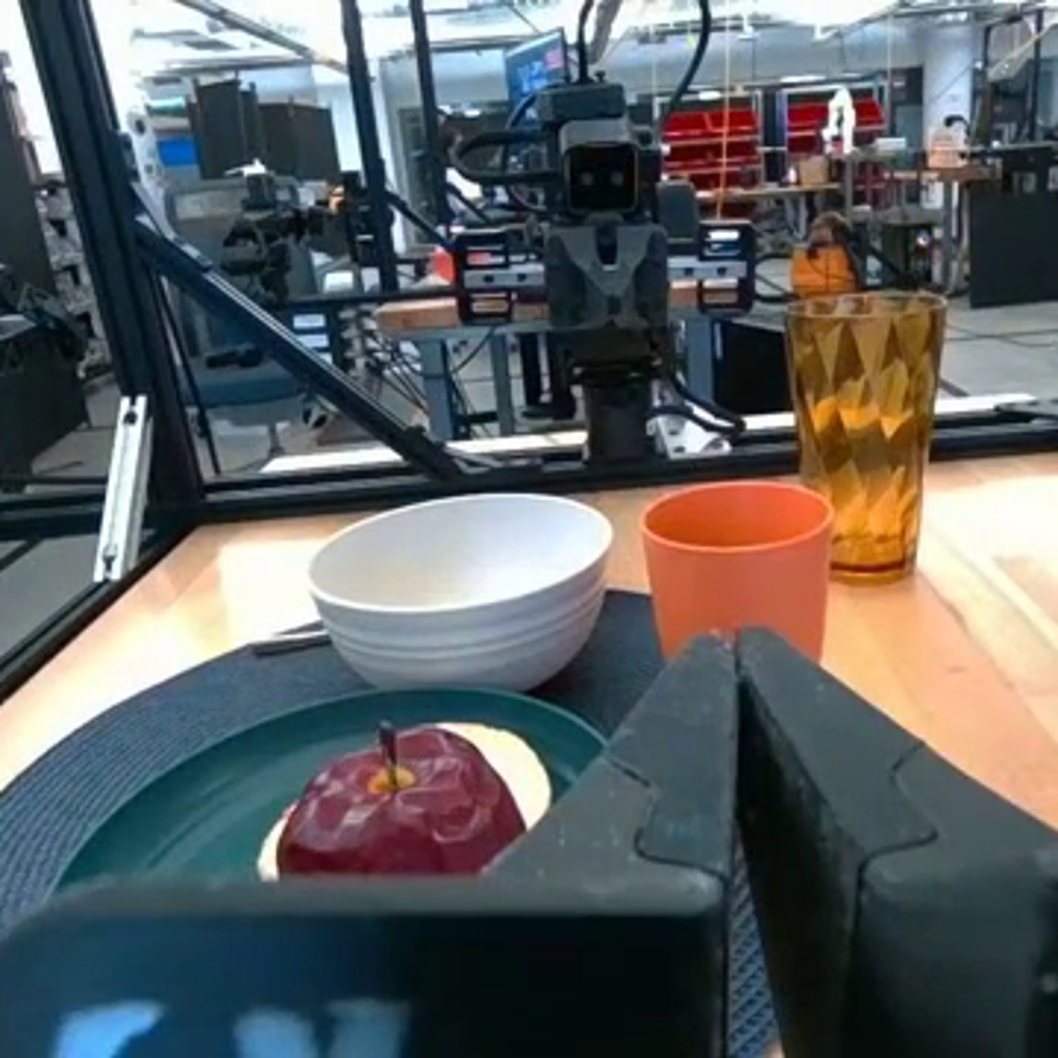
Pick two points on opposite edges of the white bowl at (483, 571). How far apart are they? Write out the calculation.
Actual size ≈ 14.6 cm
Opposite edges: (312, 592), (601, 592)
Apparent size = 601 − 312 = 289 px
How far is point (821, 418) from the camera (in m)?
0.545
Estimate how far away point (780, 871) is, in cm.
8.0
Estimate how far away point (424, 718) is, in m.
0.427
